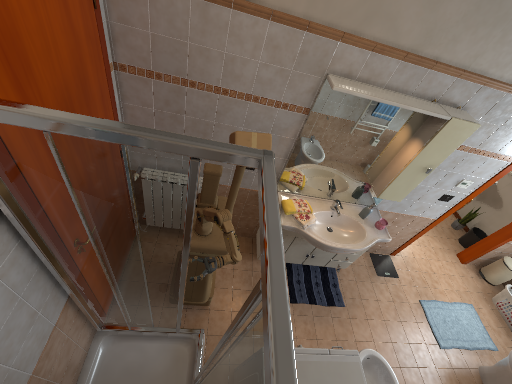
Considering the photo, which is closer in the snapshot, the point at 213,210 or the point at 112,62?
the point at 213,210

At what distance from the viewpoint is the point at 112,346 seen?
6.006 feet

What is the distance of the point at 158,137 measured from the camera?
1.945 ft

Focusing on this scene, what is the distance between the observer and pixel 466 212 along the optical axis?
3948mm

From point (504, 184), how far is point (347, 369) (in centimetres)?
382.9

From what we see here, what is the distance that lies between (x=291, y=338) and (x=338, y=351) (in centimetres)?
135.9

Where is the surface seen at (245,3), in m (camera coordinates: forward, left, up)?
(1.217, 0.052, 0.925)

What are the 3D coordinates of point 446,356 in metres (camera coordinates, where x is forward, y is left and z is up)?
(2.479, -1.904, -1.644)

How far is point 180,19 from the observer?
1.272m

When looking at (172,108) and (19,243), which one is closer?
(19,243)

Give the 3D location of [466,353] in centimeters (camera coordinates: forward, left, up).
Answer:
(255.4, -216.8, -166.3)

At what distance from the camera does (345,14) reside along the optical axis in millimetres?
1273

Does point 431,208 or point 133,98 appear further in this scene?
point 431,208

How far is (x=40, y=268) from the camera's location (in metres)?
1.054

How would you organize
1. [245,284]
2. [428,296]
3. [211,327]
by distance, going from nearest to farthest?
[211,327] → [245,284] → [428,296]

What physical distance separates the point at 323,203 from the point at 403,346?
64.50 inches

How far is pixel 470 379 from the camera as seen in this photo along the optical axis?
2.387m

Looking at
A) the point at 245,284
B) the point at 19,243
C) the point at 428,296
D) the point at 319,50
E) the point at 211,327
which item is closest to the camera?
the point at 19,243

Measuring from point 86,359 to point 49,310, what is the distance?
81.7 cm

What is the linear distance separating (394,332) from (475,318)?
1183 millimetres

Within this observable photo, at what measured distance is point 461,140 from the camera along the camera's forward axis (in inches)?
65.12

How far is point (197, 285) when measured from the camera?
73.26 inches

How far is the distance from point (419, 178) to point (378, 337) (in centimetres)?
161.7
